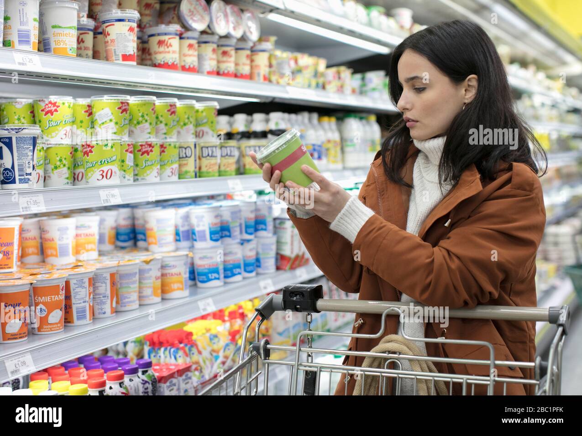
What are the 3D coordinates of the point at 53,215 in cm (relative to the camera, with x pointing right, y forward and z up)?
(-84, 205, 1)

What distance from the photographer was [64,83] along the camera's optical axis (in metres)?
2.17

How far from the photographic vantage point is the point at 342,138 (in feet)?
10.8

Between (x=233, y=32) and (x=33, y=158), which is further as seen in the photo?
(x=233, y=32)

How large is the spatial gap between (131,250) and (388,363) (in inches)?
49.0

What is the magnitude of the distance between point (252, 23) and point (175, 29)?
532 millimetres

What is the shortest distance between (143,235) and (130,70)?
711 millimetres

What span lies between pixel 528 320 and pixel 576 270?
3960 mm

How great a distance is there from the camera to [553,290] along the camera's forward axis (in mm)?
5585

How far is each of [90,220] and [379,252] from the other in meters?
1.15

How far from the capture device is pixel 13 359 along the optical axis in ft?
4.84

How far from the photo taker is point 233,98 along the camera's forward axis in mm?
2884

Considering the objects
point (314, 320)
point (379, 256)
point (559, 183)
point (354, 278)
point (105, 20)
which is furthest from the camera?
point (559, 183)

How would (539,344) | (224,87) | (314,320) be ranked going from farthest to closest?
(539,344), (314,320), (224,87)

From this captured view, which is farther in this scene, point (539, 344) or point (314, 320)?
point (539, 344)

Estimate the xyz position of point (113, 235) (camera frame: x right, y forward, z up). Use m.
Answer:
(-0.69, 2.25, -0.07)

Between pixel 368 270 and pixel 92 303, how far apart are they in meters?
0.88

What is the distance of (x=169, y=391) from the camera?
2.08 meters

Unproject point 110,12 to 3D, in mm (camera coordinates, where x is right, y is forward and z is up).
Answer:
(-572, 1841, 654)

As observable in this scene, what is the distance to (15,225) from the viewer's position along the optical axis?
5.59 ft

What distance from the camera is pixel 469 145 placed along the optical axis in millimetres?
1337

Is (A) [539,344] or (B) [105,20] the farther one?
(A) [539,344]

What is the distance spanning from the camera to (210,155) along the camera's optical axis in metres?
2.25
